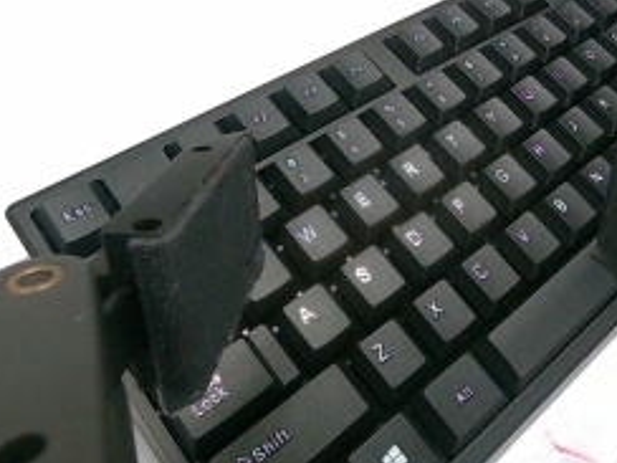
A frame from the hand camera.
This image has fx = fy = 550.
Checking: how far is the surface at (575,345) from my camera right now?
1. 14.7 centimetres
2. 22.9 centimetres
1. 14.7 centimetres
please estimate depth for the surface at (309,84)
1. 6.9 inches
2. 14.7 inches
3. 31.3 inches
1. 6.9 inches
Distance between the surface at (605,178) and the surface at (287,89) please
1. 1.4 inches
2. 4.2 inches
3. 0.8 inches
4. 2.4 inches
2. 4.2 inches
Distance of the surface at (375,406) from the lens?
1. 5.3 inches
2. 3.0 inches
1. 5.3 inches
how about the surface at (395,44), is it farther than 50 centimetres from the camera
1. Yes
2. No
2. No
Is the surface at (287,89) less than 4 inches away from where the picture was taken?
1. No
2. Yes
1. No
